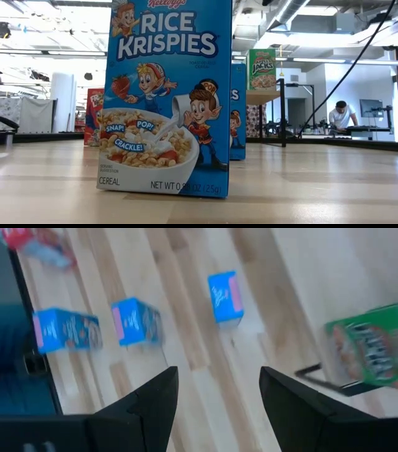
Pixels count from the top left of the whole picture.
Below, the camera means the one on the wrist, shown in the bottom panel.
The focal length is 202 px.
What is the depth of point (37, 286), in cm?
48.2
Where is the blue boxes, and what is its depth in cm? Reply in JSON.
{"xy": [223, 297], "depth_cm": 30.6}
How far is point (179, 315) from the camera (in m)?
0.437
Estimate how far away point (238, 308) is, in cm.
30.3
